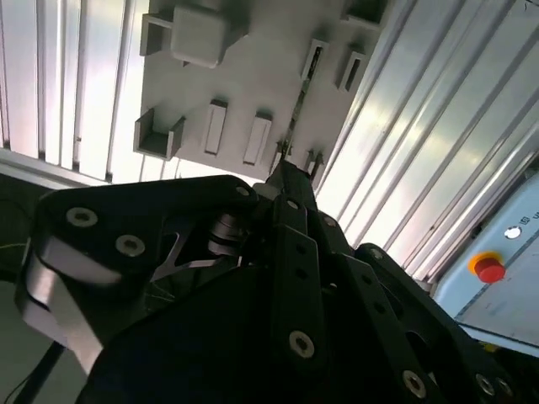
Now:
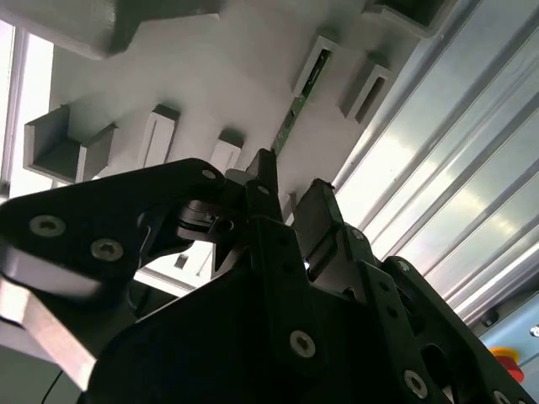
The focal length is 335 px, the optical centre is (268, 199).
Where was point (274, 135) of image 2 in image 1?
[292, 109]
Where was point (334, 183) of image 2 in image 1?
[339, 140]
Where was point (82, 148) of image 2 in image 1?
[170, 132]
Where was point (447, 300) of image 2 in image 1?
[441, 224]
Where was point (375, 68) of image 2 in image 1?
[352, 54]
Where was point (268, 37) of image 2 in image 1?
[281, 44]
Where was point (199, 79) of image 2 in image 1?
[238, 78]
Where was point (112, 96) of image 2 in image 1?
[182, 98]
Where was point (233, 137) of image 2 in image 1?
[265, 115]
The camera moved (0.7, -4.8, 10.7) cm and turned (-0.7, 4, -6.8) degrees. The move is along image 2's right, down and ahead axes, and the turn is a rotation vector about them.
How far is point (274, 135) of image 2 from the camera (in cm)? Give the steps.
In image 1: (292, 109)
Lens distortion: small
Without the rotation = (292, 109) rotated by (0.7, -4, 6.8) degrees = (279, 107)
Parallax in y = 107 - 135 = -28 px
Pixels from centre = 107 - 199 = -92 px
Depth = (focal length * move down - pixels from centre * move ahead) / parallax = (335 * (-4.8) - (-92) * 10.7) / (-28) = (-1608 - (-984.4)) / (-28) = -623.6 / (-28) = 22.3 cm
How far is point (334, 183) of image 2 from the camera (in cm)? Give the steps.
In image 1: (339, 140)
Lens distortion: small
Without the rotation = (339, 140) rotated by (0.7, -4, 6.8) degrees = (322, 144)
Parallax in y = 144 - 183 = -39 px
Pixels from centre = 144 - 199 = -55 px
Depth = (focal length * move down - pixels from centre * move ahead) / parallax = (335 * (-4.8) - (-55) * 10.7) / (-39) = (-1608 - (-588.5)) / (-39) = -1019.5 / (-39) = 26.1 cm
